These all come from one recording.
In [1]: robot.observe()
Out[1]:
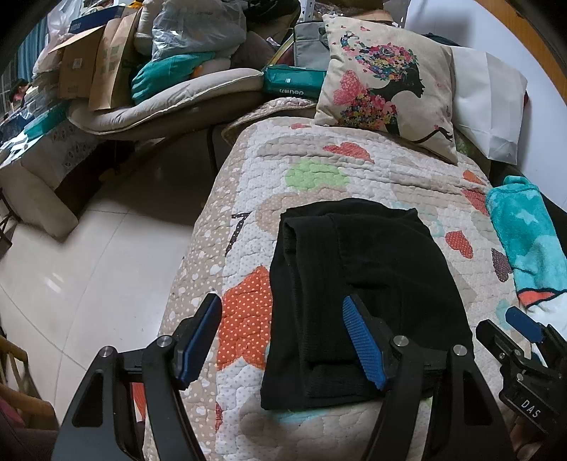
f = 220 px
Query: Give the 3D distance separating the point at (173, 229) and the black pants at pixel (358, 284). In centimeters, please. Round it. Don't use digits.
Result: sixty-nine centimetres
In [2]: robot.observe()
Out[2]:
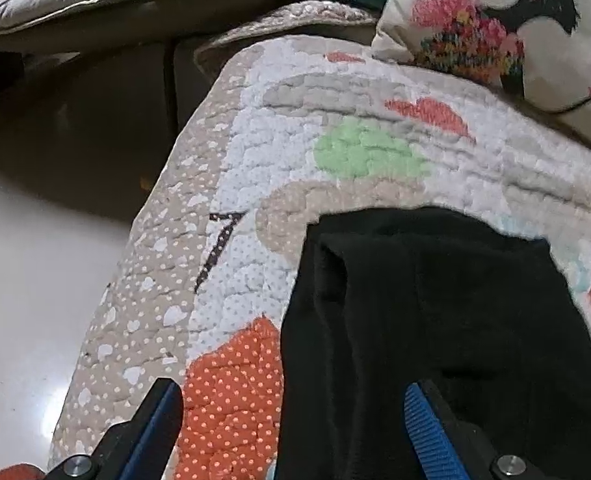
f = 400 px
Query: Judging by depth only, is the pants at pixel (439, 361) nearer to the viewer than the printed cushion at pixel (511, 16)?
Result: yes
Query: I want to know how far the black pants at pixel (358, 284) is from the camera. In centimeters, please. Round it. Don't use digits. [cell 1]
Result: fourteen centimetres
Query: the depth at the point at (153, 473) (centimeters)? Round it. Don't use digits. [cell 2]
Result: eight centimetres
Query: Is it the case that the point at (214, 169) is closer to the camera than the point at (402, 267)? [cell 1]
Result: no
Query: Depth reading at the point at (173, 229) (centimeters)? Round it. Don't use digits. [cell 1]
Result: sixty-eight centimetres
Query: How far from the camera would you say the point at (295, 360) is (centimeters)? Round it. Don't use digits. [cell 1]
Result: fourteen centimetres
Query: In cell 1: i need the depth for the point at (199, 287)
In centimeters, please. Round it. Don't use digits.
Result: twenty-two centimetres
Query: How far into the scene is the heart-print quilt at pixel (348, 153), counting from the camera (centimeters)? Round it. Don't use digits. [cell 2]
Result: thirty-one centimetres
